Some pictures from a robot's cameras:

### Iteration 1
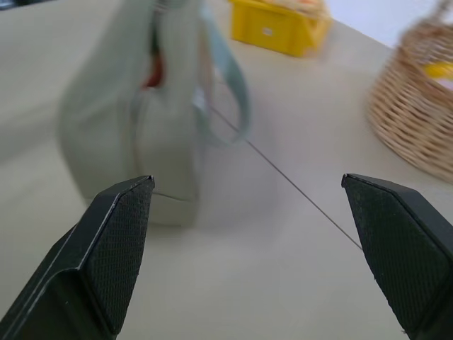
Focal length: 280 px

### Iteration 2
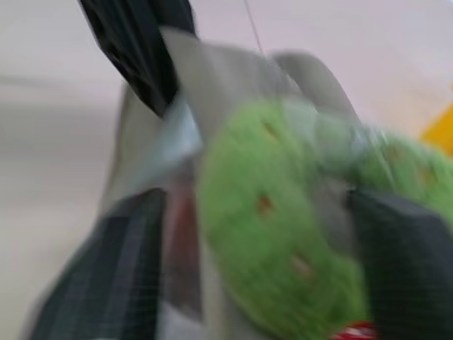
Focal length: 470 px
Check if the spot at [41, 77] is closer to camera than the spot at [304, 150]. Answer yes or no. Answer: no
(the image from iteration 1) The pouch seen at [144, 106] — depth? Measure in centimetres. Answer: It's about 18.8 centimetres away.
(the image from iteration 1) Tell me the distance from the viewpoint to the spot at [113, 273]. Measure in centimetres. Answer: Its depth is about 6.7 centimetres.
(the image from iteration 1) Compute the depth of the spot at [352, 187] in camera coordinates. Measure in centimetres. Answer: Approximately 9.6 centimetres.
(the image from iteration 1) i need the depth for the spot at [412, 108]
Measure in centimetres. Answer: Roughly 32.2 centimetres from the viewpoint.
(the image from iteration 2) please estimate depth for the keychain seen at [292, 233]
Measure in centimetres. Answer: The keychain seen at [292, 233] sits about 9.7 centimetres away.
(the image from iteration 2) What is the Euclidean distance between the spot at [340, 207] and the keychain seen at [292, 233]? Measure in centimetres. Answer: approx 1.5 centimetres
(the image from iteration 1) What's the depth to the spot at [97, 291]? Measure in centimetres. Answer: Maybe 6.0 centimetres.
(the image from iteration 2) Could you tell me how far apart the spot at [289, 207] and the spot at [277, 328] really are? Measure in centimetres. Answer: Approximately 2.5 centimetres.
